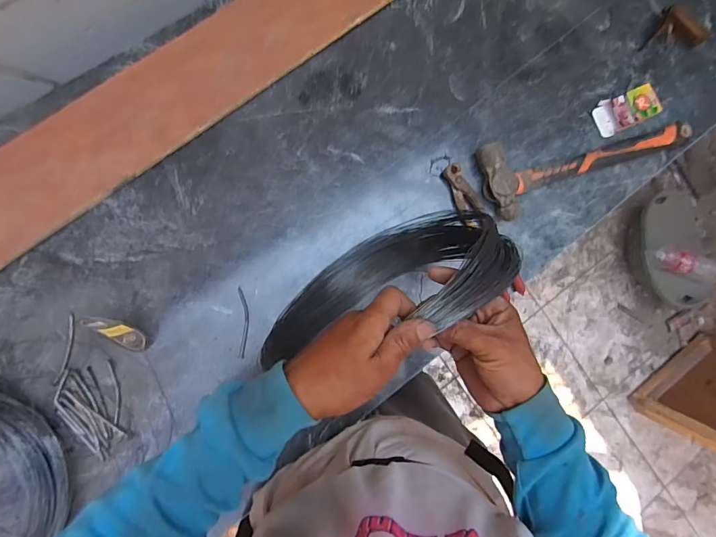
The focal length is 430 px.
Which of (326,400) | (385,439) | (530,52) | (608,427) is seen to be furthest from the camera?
(608,427)

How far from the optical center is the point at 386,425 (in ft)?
1.809

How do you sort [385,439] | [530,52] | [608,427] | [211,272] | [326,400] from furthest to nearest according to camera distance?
[608,427]
[530,52]
[211,272]
[385,439]
[326,400]

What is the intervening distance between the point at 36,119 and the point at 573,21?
81.8 centimetres

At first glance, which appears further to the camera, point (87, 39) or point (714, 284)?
point (714, 284)

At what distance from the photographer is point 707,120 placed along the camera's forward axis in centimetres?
68.0

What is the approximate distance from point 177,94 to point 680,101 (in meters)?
0.798

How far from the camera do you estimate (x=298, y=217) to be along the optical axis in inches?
24.40

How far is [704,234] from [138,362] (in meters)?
1.816

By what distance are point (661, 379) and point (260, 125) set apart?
1.578 m

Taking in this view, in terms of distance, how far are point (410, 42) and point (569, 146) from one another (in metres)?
0.303

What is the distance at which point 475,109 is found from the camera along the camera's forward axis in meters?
0.659

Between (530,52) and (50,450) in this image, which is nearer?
(50,450)

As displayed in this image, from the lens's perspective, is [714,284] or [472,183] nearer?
[472,183]

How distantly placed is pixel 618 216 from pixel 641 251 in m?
0.157

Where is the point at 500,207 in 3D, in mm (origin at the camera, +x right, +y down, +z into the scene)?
(212, -90, 618)

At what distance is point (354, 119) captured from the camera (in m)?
0.639

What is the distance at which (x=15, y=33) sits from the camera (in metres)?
0.623

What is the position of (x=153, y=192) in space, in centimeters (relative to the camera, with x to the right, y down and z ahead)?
(-28.1, -10.5, 60.6)

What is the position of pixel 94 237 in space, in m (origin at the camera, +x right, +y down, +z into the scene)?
(-0.350, -0.041, 0.592)

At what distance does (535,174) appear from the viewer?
63.2cm

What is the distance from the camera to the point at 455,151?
650 millimetres

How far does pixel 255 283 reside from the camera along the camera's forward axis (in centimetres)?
61.0
